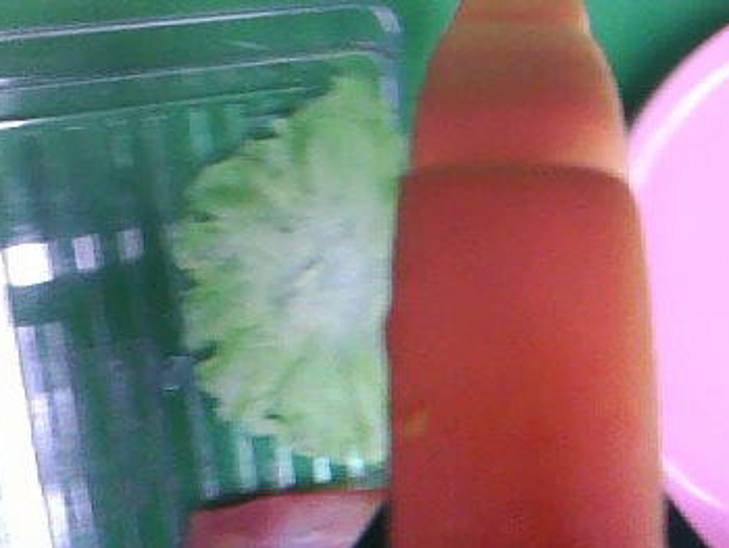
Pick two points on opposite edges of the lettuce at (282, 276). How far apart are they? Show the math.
Actual span ≈ 9.8 cm
Opposite edges: (273, 437), (292, 114)
Span in pixels = √((292 − 273)² + (437 − 114)²) = 324 px
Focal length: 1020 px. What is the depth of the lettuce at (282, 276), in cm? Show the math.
Distance = focal length × actual span / span in pixels = 1020 × 9.8 / 324 = 30.9 cm
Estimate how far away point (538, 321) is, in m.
0.067
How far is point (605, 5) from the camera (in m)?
0.343
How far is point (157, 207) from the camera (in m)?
0.299
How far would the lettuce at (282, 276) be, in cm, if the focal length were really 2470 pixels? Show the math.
Distance = focal length × actual span / span in pixels = 2470 × 9.8 / 324 = 74.7 cm
